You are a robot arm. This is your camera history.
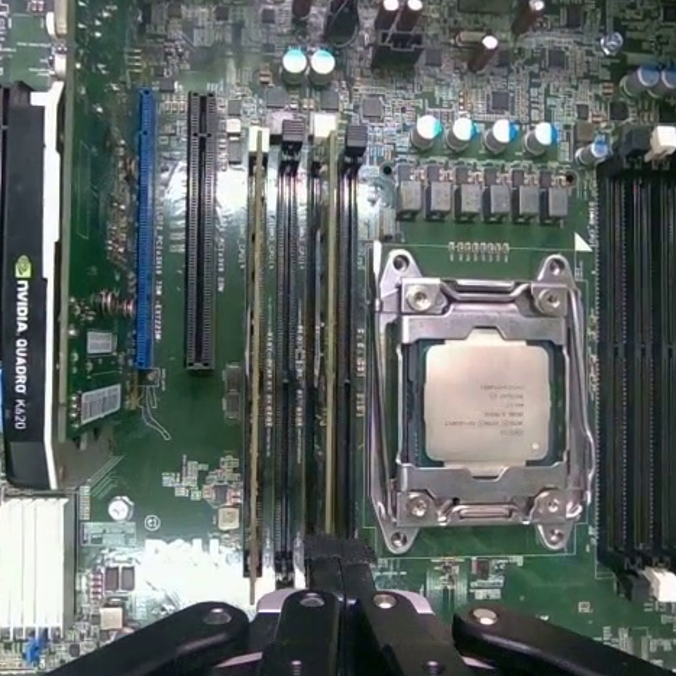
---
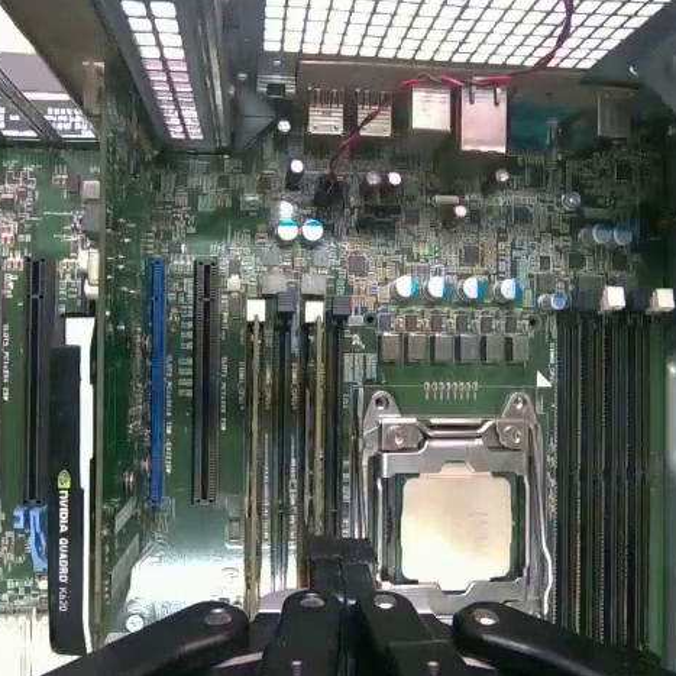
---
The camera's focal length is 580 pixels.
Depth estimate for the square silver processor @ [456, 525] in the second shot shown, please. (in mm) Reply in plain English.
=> Depth: 218 millimeters.
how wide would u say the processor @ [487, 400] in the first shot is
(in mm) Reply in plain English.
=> About 44 millimeters.
